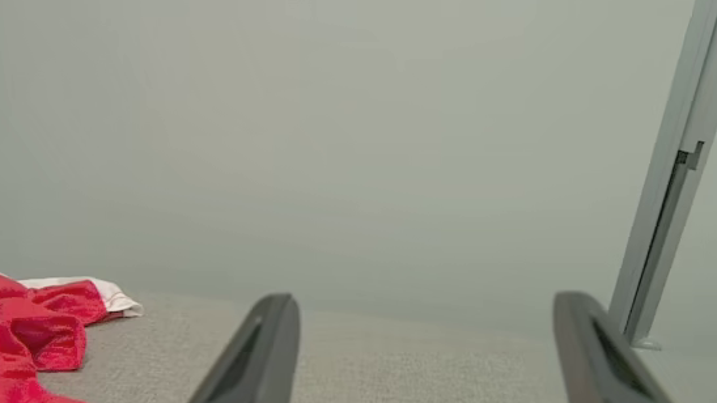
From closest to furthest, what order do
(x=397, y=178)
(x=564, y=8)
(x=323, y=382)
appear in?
(x=323, y=382)
(x=564, y=8)
(x=397, y=178)

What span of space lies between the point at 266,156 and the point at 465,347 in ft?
1.208

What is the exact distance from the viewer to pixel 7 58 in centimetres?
72.8

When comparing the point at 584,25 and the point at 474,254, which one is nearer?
the point at 584,25

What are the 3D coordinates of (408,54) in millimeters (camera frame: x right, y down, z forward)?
(55, -157, 701)

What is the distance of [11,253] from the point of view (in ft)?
2.619

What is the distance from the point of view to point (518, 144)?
721 millimetres

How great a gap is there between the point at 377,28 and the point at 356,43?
0.028 metres

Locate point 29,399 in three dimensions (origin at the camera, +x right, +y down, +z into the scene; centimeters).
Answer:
(-16.5, 10.0, 34.2)

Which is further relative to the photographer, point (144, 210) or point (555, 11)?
point (144, 210)

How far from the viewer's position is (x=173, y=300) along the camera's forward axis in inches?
20.04

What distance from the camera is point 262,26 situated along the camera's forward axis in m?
0.701

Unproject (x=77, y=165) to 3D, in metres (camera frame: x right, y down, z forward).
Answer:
(-0.309, -0.039, 0.761)

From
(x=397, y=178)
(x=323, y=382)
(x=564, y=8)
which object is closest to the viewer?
(x=323, y=382)

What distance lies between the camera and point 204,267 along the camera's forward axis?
78.9cm

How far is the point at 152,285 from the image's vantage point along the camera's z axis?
797 millimetres

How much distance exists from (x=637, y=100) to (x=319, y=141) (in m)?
0.358

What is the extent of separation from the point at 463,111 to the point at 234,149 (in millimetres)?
257

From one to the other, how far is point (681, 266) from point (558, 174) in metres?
0.207

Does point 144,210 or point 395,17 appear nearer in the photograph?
point 395,17

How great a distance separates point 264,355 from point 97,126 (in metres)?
0.714

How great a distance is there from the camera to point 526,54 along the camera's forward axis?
69.1cm

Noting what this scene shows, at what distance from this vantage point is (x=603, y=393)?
7.7 centimetres
